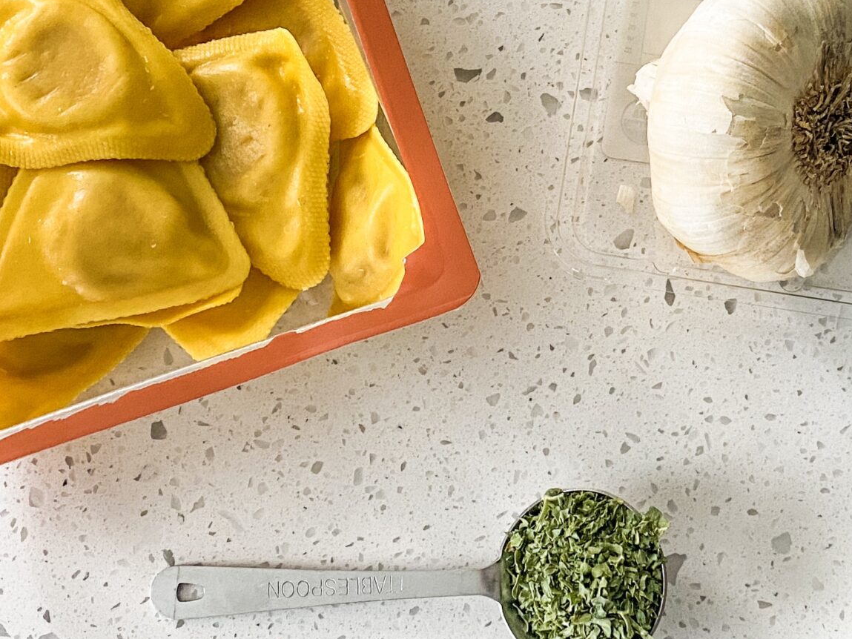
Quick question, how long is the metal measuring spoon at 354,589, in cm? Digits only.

13.6

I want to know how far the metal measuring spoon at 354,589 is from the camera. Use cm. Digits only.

44.2

